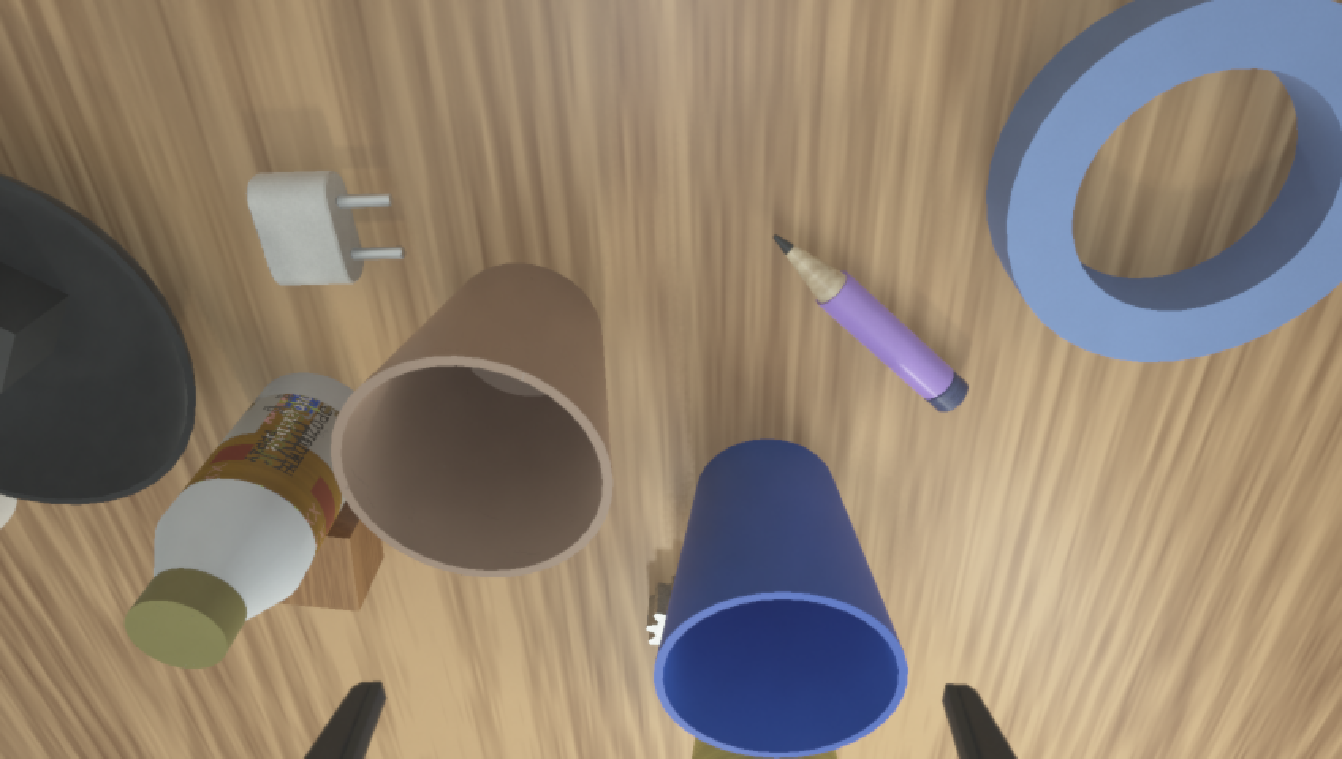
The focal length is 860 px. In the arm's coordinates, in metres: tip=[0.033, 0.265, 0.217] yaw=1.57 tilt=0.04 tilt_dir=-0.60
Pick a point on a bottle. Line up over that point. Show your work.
Bottle: at (242, 525)
Where the gripper would land: (690, 213)
Error right in the picture: about -0.140 m
Error up in the picture: about -0.071 m
Picture right, in the arm's axes = (cos(yaw), sin(yaw)) = (cos(1.57), sin(1.57)) = (0.001, 1.000)
Picture up, in the arm's axes = (-sin(yaw), cos(yaw)) = (-1.000, 0.001)
Move = error right * picture right + error up * picture up = -0.140 * (0.001, 1.000) + (-0.071) * (-1.000, 0.001) = (0.071, -0.140) m
Target = tip + move = (0.033, 0.265) + (0.071, -0.140) = (0.104, 0.125) m
Length of the move = sqrt(0.071^2 + (-0.140)^2) = 0.157 m
Already lined up (within 0.02 m)? 0.157 >= 0.02, so no
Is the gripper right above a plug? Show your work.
Plug: at (312, 226)
Where the gripper would land: (690, 213)
Error right in the picture: about -0.124 m
Error up in the picture: about 0.003 m
Picture right, in the arm's axes = (cos(yaw), sin(yaw)) = (cos(1.57), sin(1.57)) = (0.001, 1.000)
Picture up, in the arm's axes = (-sin(yaw), cos(yaw)) = (-1.000, 0.001)
Move = error right * picture right + error up * picture up = -0.124 * (0.001, 1.000) + 0.003 * (-1.000, 0.001) = (-0.003, -0.124) m
Target = tip + move = (0.033, 0.265) + (-0.003, -0.124) = (0.030, 0.141) m
Length of the move = sqrt((-0.003)^2 + (-0.124)^2) = 0.124 m
Lined up (within 0.02 m)? 0.124 >= 0.02, so no
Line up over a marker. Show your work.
Marker: at (879, 329)
Where the gripper would land: (690, 213)
Error right in the picture: about 0.065 m
Error up in the picture: about -0.038 m
Picture right, in the arm's axes = (cos(yaw), sin(yaw)) = (cos(1.57), sin(1.57)) = (0.001, 1.000)
Picture up, in the arm's axes = (-sin(yaw), cos(yaw)) = (-1.000, 0.001)
Move = error right * picture right + error up * picture up = 0.065 * (0.001, 1.000) + (-0.038) * (-1.000, 0.001) = (0.038, 0.065) m
Target = tip + move = (0.033, 0.265) + (0.038, 0.065) = (0.071, 0.330) m
Length of the move = sqrt(0.038^2 + 0.065^2) = 0.075 m
Already lined up (within 0.02 m)? 0.075 >= 0.02, so no
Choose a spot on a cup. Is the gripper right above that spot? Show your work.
Cup: at (483, 432)
Where the gripper would land: (690, 213)
Error right in the picture: about -0.076 m
Error up in the picture: about -0.073 m
Picture right, in the arm's axes = (cos(yaw), sin(yaw)) = (cos(1.57), sin(1.57)) = (0.001, 1.000)
Picture up, in the arm's axes = (-sin(yaw), cos(yaw)) = (-1.000, 0.001)
Move = error right * picture right + error up * picture up = -0.076 * (0.001, 1.000) + (-0.073) * (-1.000, 0.001) = (0.073, -0.076) m
Target = tip + move = (0.033, 0.265) + (0.073, -0.076) = (0.106, 0.189) m
Length of the move = sqrt(0.073^2 + (-0.076)^2) = 0.105 m
Lined up (within 0.02 m)? 0.105 >= 0.02, so no
